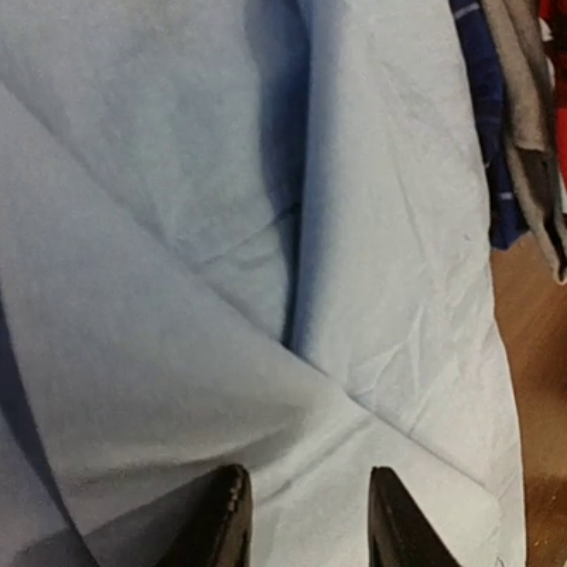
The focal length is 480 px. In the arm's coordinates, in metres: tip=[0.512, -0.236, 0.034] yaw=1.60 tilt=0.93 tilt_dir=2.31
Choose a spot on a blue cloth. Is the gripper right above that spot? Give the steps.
Blue cloth: pixel (482, 61)
Spot straight below the gripper: (274, 475)
Error right in the image ≈ 0.098 m
Error up in the image ≈ 0.137 m
Image right, in the arm's axes = (cos(yaw), sin(yaw)) = (cos(1.60), sin(1.60)) = (-0.029, 1.000)
Image up, in the arm's axes = (-sin(yaw), cos(yaw)) = (-1.000, -0.029)
Move = error right × image right + error up × image up = 0.098 × (-0.029, 1.000) + 0.137 × (-1.000, -0.029) = (-0.140, 0.094) m
New position = tip + move = (0.512, -0.236) + (-0.140, 0.094) = (0.372, -0.142) m
Distance to move = √((-0.140)² + 0.094²) = 0.169 m
Lined up (within 0.02 m)? 0.169 ≥ 0.02, so no
